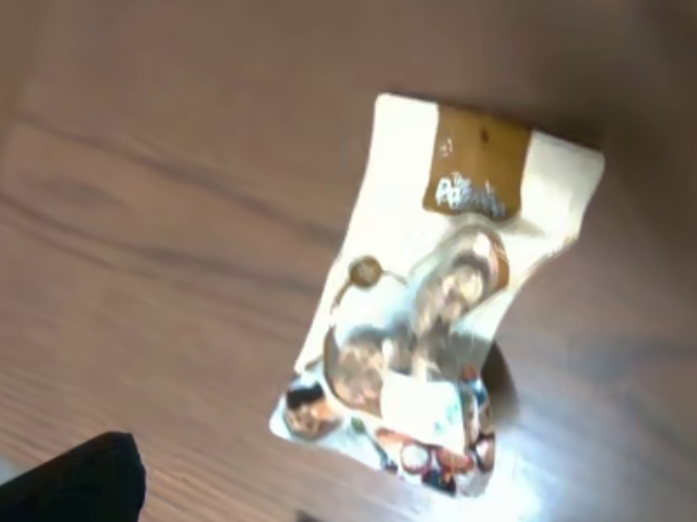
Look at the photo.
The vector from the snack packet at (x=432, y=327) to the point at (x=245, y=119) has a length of 21 cm.
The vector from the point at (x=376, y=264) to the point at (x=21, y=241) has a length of 31 cm.
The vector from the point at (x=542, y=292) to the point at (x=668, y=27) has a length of 18 cm.
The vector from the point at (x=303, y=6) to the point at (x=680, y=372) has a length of 35 cm.
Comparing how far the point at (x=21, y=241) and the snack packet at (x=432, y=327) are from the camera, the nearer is the snack packet at (x=432, y=327).
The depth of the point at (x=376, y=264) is 37 cm.
